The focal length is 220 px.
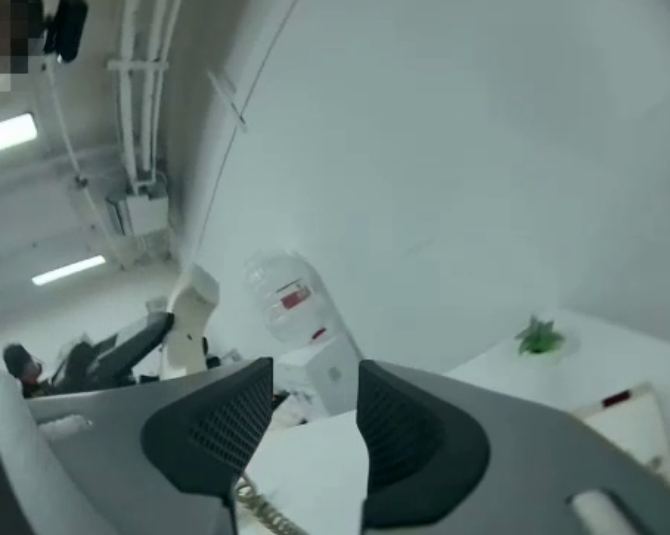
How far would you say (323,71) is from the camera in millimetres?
635

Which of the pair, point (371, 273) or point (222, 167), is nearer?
point (371, 273)

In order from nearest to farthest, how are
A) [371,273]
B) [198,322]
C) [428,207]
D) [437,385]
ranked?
[437,385], [198,322], [428,207], [371,273]

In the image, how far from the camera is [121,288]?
334.6cm

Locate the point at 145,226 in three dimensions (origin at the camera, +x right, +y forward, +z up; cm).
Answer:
(-262.0, 244.9, 54.1)

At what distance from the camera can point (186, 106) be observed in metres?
1.517

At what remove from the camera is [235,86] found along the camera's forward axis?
103.0 cm

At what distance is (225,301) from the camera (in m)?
2.318

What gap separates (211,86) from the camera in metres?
1.166

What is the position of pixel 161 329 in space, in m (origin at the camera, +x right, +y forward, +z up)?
(-0.143, 0.153, -0.054)

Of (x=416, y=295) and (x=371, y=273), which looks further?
(x=371, y=273)

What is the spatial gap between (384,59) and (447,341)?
92.0 centimetres

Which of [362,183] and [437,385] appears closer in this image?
[437,385]

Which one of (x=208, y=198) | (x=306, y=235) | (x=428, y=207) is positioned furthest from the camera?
(x=208, y=198)

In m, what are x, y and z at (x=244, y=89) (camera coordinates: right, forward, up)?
(-0.480, 0.937, 0.966)

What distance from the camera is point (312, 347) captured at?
0.985 meters

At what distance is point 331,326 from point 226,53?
1789 mm

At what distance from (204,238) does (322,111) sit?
2.000 metres

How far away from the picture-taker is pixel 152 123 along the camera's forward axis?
3.875 feet

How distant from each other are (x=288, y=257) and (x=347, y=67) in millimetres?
824

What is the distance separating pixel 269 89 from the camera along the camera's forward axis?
828mm

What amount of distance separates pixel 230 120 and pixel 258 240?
78.7 centimetres

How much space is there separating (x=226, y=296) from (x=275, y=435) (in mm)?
1941
